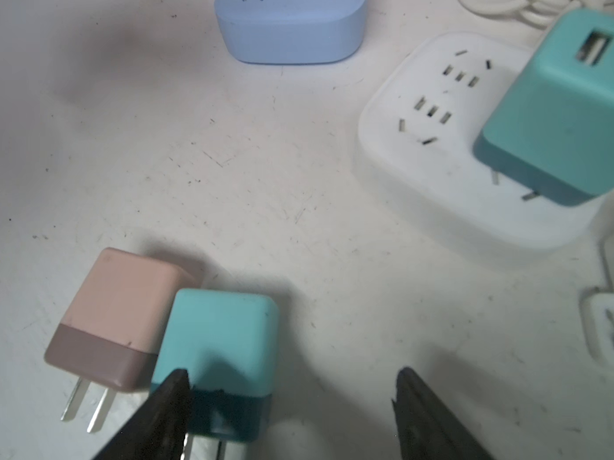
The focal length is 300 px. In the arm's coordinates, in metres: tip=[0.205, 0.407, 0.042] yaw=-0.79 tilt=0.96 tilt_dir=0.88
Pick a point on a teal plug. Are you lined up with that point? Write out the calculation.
Teal plug: at (219, 346)
Spot straight below the gripper: (300, 381)
Error right in the image ≈ -0.026 m
Error up in the image ≈ 0.011 m
Image right, in the arm's axes = (cos(yaw), sin(yaw)) = (cos(-0.79), sin(-0.79)) = (0.704, -0.710)
Image up, in the arm's axes = (-sin(yaw), cos(yaw)) = (0.710, 0.704)
Move = error right × image right + error up × image up = -0.026 × (0.704, -0.710) + 0.011 × (0.710, 0.704) = (-0.010, 0.026) m
Goal = tip + move = (0.205, 0.407) + (-0.010, 0.026) = (0.195, 0.433) m
Distance to move = √((-0.010)² + 0.026²) = 0.028 m
Lined up (within 0.02 m)? 0.028 ≥ 0.02, so no
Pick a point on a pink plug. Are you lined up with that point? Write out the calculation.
Pink plug: at (118, 314)
Spot straight below the gripper: (300, 381)
Error right in the image ≈ -0.067 m
Error up in the image ≈ 0.022 m
Image right, in the arm's axes = (cos(yaw), sin(yaw)) = (cos(-0.79), sin(-0.79)) = (0.704, -0.710)
Image up, in the arm's axes = (-sin(yaw), cos(yaw)) = (0.710, 0.704)
Move = error right × image right + error up × image up = -0.067 × (0.704, -0.710) + 0.022 × (0.710, 0.704) = (-0.032, 0.063) m
Goal = tip + move = (0.205, 0.407) + (-0.032, 0.063) = (0.173, 0.470) m
Distance to move = √((-0.032)² + 0.063²) = 0.071 m
Lined up (within 0.02 m)? 0.071 ≥ 0.02, so no
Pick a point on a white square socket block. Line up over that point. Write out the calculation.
White square socket block: at (442, 136)
Spot straight below the gripper: (300, 381)
Error right in the image ≈ 0.067 m
Error up in the image ≈ 0.087 m
Image right, in the arm's axes = (cos(yaw), sin(yaw)) = (cos(-0.79), sin(-0.79)) = (0.704, -0.710)
Image up, in the arm's axes = (-sin(yaw), cos(yaw)) = (0.710, 0.704)
Move = error right × image right + error up × image up = 0.067 × (0.704, -0.710) + 0.087 × (0.710, 0.704) = (0.109, 0.014) m
Goal = tip + move = (0.205, 0.407) + (0.109, 0.014) = (0.314, 0.421) m
Distance to move = √(0.109² + 0.014²) = 0.110 m
Lined up to begin with (within 0.02 m)? 0.110 ≥ 0.02, so no
